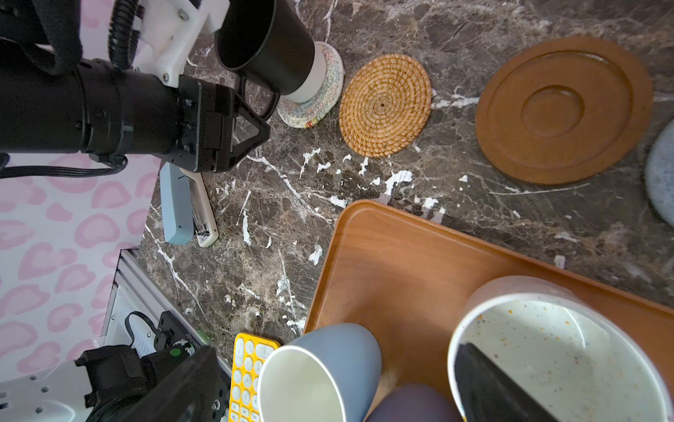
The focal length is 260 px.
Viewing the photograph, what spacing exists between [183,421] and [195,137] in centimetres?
17.8

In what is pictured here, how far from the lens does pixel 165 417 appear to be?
0.219 feet

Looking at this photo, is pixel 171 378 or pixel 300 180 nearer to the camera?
pixel 171 378

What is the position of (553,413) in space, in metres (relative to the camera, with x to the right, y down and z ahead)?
(0.143, 0.124, 0.175)

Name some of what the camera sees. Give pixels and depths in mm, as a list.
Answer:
- tray (386, 266): 276 mm
- rattan coaster (383, 106): 289 mm
- speckled white mug (562, 364): 198 mm
- cream woven coaster (323, 92): 327 mm

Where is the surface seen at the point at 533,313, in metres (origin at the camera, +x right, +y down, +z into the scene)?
(0.154, 0.075, 0.208)

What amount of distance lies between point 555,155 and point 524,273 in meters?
0.091

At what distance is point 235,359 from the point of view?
36.4 centimetres

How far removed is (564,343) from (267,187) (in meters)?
0.345

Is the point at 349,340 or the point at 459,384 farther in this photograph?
the point at 349,340

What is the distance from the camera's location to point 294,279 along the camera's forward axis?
33.8 centimetres

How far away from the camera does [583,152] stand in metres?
0.200

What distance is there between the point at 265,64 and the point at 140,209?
513 millimetres

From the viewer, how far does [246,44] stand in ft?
0.987

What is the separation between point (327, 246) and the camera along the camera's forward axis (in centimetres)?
31.8

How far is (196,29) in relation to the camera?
201 mm

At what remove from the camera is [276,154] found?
14.46 inches

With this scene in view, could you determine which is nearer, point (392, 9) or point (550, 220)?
point (550, 220)
